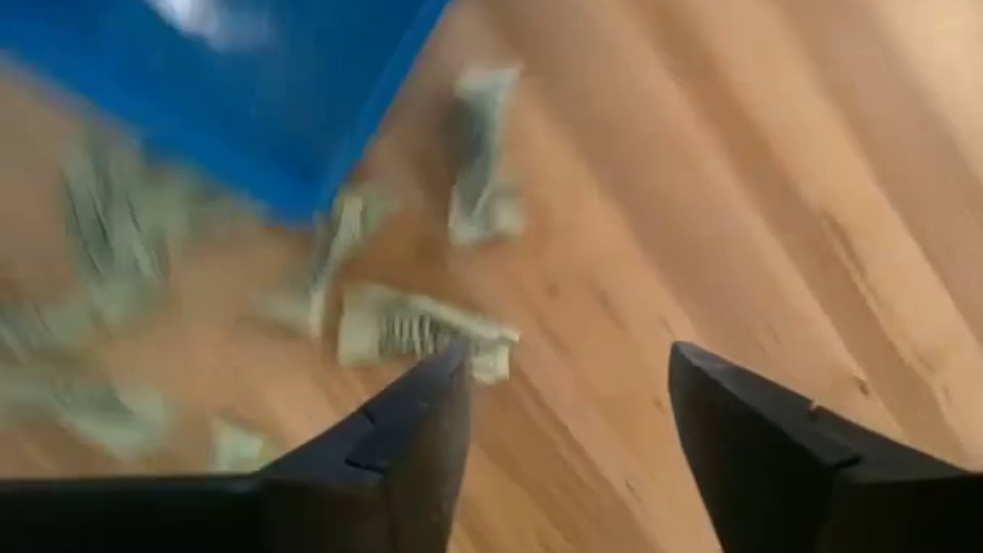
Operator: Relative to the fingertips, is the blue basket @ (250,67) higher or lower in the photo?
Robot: Higher.
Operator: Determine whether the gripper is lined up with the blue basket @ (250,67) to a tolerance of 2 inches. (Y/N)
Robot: N.
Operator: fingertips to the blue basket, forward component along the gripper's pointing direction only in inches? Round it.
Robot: 3
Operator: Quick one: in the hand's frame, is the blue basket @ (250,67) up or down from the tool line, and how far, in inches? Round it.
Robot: up: 2
